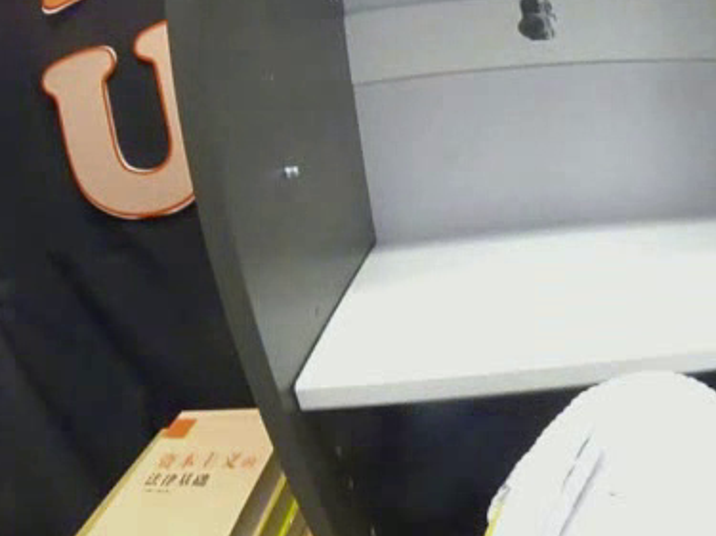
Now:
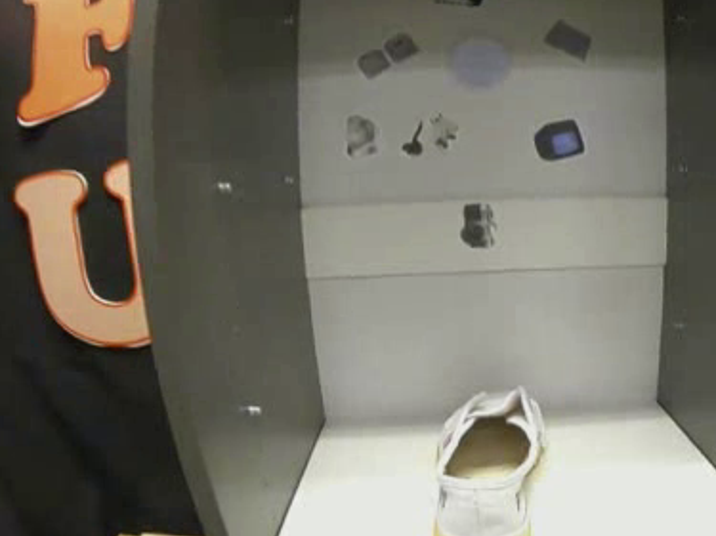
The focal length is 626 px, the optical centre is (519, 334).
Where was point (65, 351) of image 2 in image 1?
[100, 234]
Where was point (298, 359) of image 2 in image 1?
[346, 171]
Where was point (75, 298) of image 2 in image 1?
[108, 172]
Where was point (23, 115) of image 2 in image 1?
[48, 5]
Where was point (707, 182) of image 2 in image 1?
out of view
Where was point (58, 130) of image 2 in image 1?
[84, 9]
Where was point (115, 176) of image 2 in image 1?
[147, 39]
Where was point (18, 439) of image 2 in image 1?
[51, 335]
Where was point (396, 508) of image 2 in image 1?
[458, 302]
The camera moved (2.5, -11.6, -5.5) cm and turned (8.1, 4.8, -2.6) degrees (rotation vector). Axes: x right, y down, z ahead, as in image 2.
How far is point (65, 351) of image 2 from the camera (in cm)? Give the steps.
Match in image 1: (100, 234)
Lens distortion: too large to triangulate
Depth by eye ≈ 69.5 cm
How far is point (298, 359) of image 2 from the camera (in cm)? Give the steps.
Match in image 1: (346, 171)
Lens distortion: too large to triangulate
Depth by eye ≈ 51.9 cm
